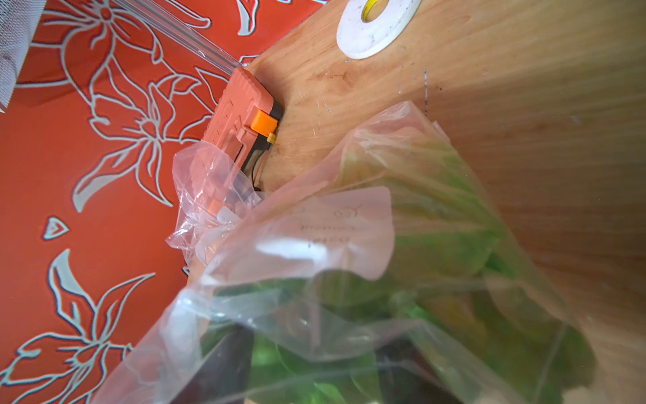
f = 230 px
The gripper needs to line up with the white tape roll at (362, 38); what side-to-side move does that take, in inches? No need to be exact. 2 in right.
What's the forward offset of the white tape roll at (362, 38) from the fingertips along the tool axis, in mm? 288 mm.
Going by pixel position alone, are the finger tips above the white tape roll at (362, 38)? No.
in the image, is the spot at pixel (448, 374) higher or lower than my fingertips Lower.
